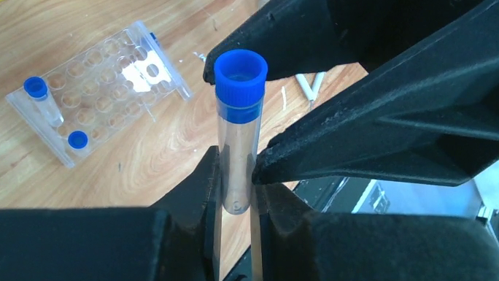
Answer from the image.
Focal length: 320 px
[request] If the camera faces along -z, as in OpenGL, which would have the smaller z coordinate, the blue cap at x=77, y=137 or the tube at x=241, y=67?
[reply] The blue cap.
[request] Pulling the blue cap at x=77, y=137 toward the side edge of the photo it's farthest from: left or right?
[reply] Right.
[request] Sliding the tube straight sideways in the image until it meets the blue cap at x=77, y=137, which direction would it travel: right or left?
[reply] Left.
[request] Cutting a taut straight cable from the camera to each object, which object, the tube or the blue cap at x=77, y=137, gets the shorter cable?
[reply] The tube.
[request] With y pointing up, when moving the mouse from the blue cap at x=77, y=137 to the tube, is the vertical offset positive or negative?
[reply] Positive.
